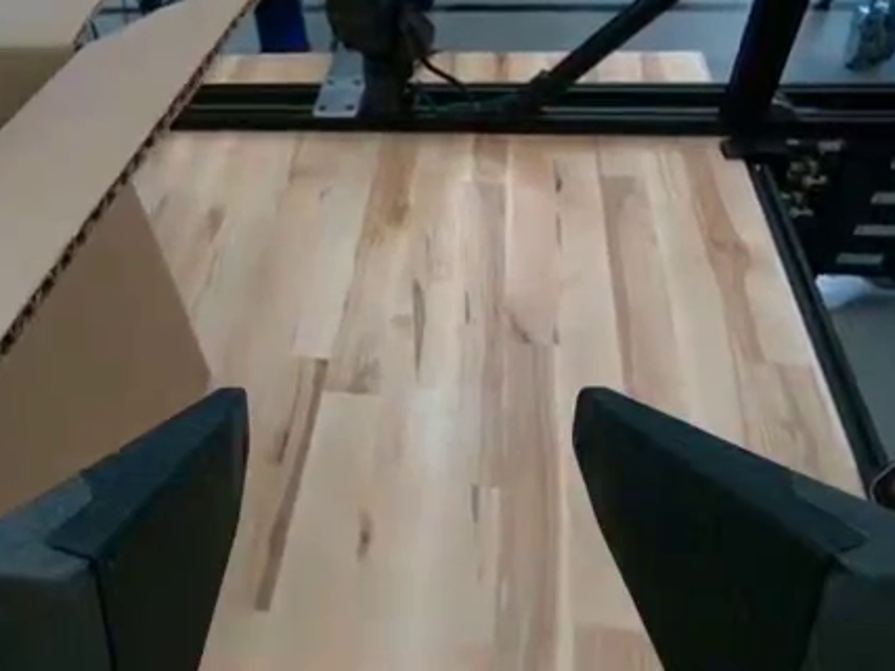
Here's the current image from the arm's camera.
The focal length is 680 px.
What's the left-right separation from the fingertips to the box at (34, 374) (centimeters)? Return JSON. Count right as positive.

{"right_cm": -16.8}

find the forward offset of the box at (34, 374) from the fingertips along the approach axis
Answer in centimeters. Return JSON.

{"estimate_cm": 19.7}

